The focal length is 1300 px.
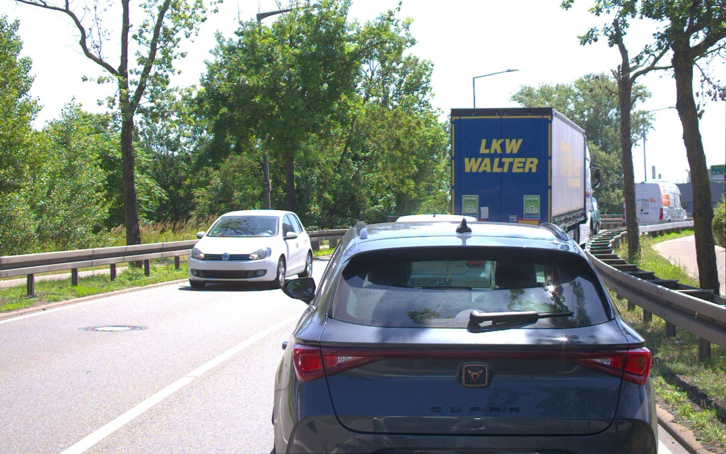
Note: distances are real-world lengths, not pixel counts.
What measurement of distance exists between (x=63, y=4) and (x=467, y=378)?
2333 centimetres

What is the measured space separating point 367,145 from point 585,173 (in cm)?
1732

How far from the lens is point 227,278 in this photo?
24.2m

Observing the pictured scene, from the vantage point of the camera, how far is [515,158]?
106ft

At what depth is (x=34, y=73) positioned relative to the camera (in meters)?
32.1

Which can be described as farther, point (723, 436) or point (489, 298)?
point (723, 436)

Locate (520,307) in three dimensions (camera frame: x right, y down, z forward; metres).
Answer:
(0.66, 0.35, 5.33)

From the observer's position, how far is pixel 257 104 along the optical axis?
37980mm

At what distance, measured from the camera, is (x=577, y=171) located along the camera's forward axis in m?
36.7

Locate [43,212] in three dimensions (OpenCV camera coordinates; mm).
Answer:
(-8018, -249, 32729)

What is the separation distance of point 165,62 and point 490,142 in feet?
29.8

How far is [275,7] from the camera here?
131 feet

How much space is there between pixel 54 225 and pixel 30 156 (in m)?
7.30

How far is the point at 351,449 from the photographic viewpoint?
16.4 feet

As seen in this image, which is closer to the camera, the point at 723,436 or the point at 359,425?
the point at 359,425

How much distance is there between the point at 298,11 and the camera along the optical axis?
1616 inches

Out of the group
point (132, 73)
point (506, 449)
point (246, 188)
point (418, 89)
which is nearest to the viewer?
point (506, 449)

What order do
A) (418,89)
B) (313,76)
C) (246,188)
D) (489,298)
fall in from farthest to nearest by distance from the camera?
(418,89) > (246,188) > (313,76) > (489,298)

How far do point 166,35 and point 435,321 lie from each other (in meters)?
24.1

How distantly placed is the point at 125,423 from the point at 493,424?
186 inches

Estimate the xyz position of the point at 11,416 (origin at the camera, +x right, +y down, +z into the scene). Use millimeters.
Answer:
(-2529, 1398, 9388)

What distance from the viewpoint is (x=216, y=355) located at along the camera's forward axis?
530 inches

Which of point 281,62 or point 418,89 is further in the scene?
point 418,89
